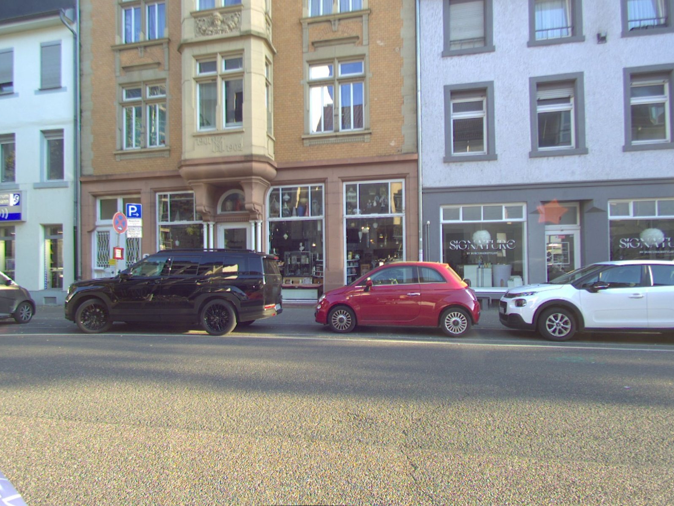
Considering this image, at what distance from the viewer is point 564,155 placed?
12.1 metres

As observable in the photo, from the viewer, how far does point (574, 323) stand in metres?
7.99

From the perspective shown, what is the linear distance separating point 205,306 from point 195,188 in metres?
5.67

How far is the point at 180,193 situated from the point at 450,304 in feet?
32.5

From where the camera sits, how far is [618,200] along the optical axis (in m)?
12.0

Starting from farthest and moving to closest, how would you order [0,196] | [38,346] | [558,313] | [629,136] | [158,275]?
[0,196]
[629,136]
[158,275]
[558,313]
[38,346]

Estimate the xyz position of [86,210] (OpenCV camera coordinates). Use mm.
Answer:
(-8965, -1484, 14509)

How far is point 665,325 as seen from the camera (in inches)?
302

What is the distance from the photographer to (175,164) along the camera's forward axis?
45.8 feet

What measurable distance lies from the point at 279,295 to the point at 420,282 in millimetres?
3069

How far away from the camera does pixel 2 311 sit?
32.7ft

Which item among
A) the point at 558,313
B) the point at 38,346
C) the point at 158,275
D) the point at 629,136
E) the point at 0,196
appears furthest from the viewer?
the point at 0,196

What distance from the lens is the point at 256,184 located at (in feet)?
41.5

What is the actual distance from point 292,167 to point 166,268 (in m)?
5.19

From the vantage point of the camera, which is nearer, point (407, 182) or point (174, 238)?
point (407, 182)

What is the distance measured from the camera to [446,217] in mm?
12706

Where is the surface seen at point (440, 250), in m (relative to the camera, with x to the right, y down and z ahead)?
(3.03, -0.06, 12.53)

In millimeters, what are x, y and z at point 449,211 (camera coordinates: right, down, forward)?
(3323, -1213, 12717)

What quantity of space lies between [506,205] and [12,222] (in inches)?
674

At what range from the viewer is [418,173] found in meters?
12.7

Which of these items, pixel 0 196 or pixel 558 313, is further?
pixel 0 196

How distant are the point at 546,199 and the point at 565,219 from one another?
3.29ft

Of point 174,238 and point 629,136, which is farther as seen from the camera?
point 174,238
